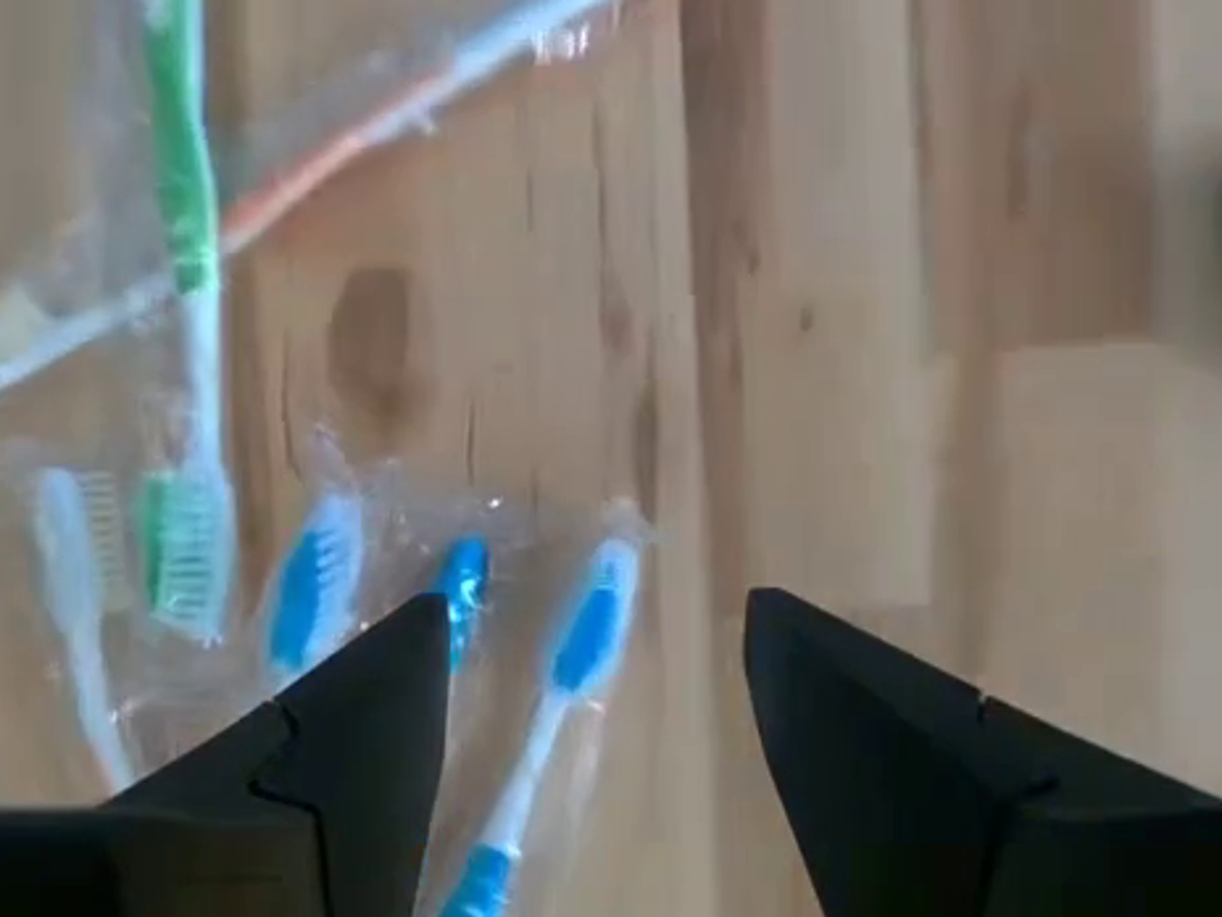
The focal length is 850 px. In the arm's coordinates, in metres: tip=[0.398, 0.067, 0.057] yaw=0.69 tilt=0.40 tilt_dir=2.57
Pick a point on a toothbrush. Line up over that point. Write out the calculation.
Toothbrush: at (593, 633)
Going straight down, the gripper lands at: (622, 573)
Error right in the image ≈ -0.006 m
Error up in the image ≈ -0.012 m
Image right, in the arm's axes = (cos(yaw), sin(yaw)) = (cos(0.69), sin(0.69)) = (0.771, 0.637)
Image up, in the arm's axes = (-sin(yaw), cos(yaw)) = (-0.637, 0.771)
Move = error right · image right + error up · image up = -0.006 · (0.771, 0.637) + (-0.012) · (-0.637, 0.771) = (0.003, -0.013) m
Goal = tip + move = (0.398, 0.067) + (0.003, -0.013) = (0.401, 0.054) m
Length of the move = √(0.003² + (-0.013)²) = 0.013 m
Already lined up (within 0.02 m)? 0.013 < 0.02, so yes
